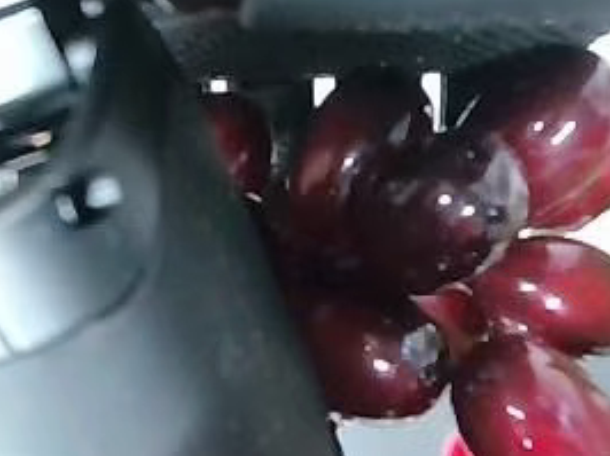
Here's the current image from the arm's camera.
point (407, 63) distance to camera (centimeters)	10
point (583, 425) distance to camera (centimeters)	9
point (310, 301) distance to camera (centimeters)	10
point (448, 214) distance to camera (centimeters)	9
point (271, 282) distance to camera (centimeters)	8
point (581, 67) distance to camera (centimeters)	10
